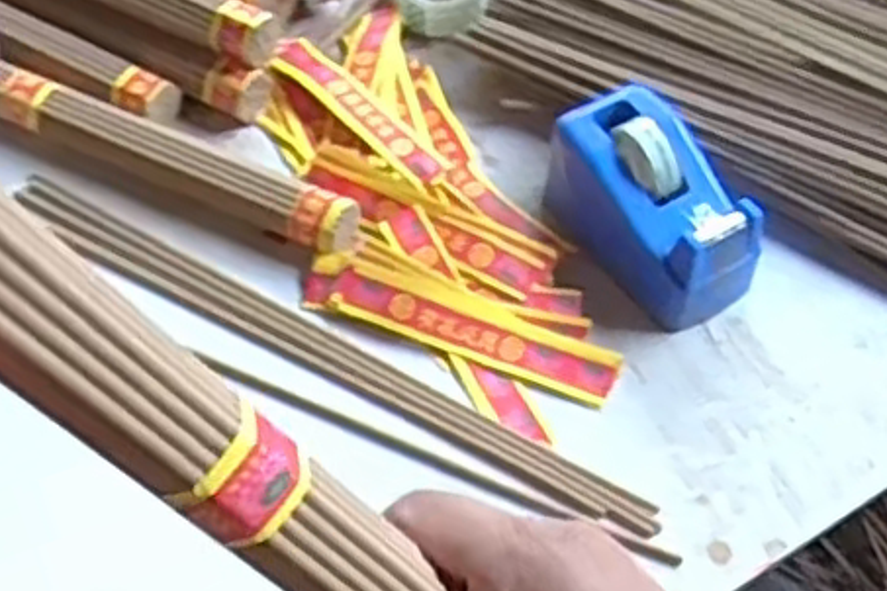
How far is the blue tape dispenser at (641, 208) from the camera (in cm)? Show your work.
Edges: (567, 111), (733, 304)
Real span ≈ 11.3 cm
Apparent span = √((733 - 567)² + (304 - 111)²) = 255 px
Focal length ≈ 1170 px
Depth = focal length · real span / apparent span = 1170 · 11.3 / 255 = 51.8 cm
